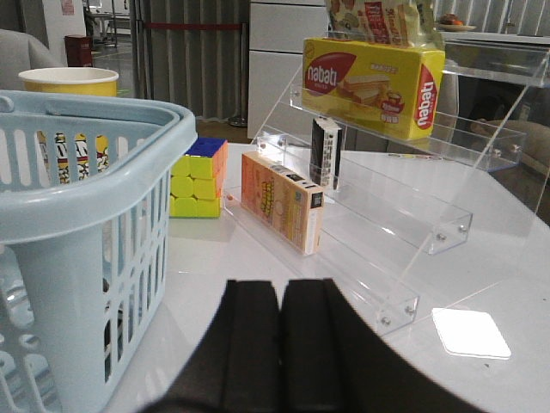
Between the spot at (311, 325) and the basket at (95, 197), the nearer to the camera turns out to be the spot at (311, 325).
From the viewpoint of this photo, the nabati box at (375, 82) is 18.6 inches away.
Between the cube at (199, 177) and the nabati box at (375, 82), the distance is 9.7 inches.
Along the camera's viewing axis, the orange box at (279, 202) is 20.3 inches out.
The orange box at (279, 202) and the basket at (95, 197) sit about 12.9 inches from each other.
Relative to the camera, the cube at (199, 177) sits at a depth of 21.7 inches.
